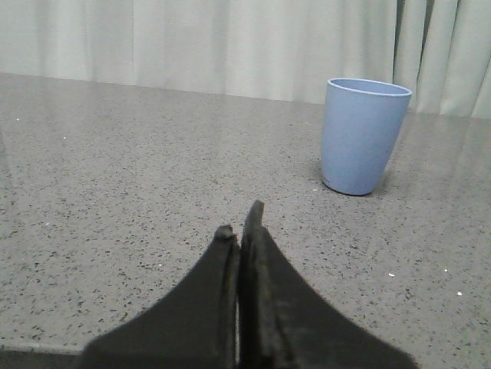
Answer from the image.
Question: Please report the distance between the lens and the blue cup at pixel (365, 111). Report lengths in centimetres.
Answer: 33.4 centimetres

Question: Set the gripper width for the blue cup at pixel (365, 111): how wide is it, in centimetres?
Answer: 6.7 centimetres

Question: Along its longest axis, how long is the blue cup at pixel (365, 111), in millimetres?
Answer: 121 millimetres

